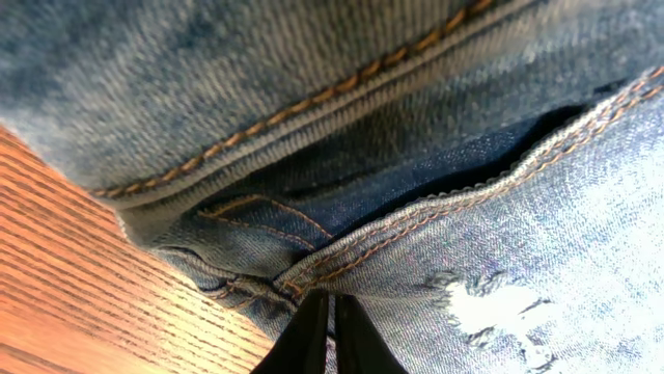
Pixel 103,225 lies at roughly 9 cm from the camera.
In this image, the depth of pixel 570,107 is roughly 8 cm.
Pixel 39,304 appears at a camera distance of 10 cm.
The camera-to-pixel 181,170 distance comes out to 8 cm.
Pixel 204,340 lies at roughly 11 cm from the camera.
